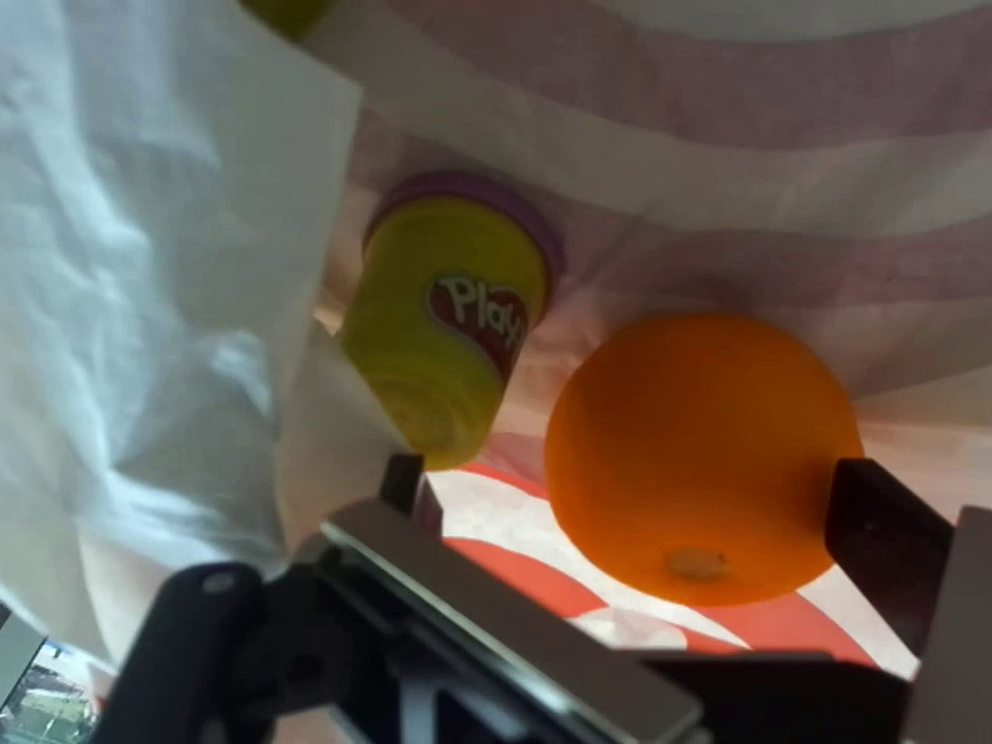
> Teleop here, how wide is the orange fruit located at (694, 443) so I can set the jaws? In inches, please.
2.4 in
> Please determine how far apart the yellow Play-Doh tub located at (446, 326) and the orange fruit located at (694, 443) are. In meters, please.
0.057 m
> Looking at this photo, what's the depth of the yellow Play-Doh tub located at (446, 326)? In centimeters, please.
15.4 cm
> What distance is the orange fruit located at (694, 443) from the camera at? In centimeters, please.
15.7 cm
